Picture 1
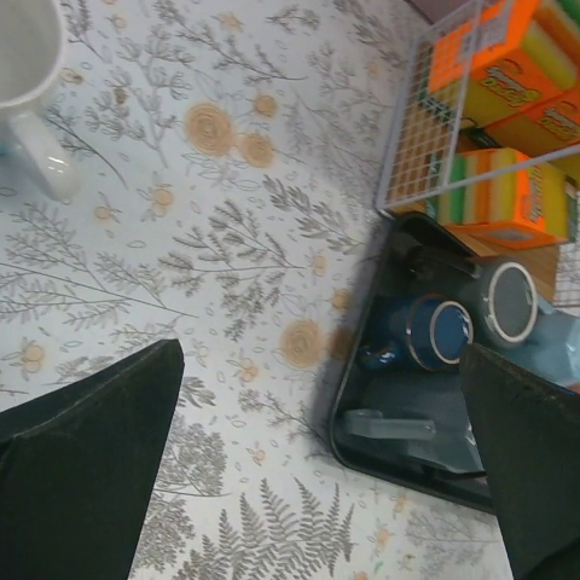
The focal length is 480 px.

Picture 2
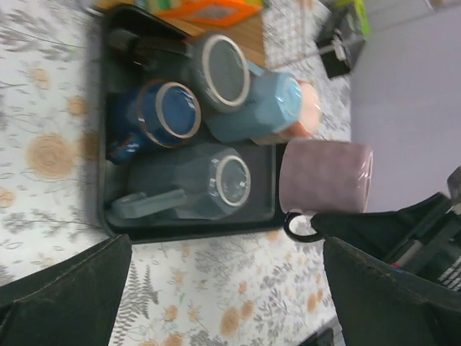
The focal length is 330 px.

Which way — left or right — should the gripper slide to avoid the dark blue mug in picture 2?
right
